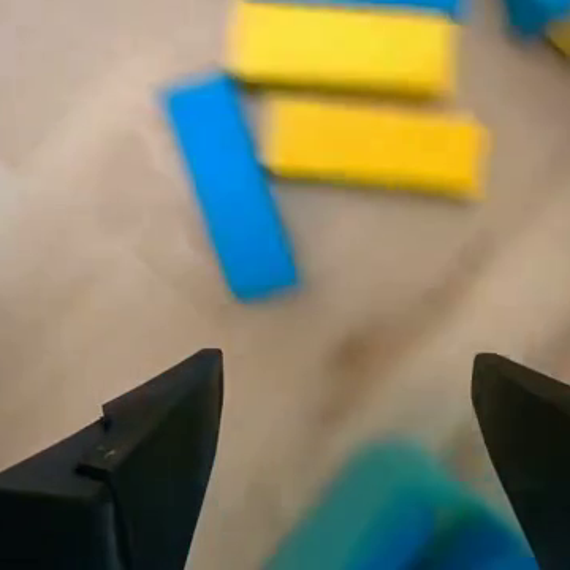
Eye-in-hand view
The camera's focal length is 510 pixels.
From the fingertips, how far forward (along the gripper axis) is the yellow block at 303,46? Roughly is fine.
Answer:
Approx. 4 inches
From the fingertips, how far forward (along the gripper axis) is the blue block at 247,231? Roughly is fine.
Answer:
Approx. 3 inches
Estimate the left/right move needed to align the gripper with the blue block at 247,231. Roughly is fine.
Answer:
Left 1 inch
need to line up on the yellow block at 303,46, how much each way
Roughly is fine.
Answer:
Left 0 inches, then up 3 inches
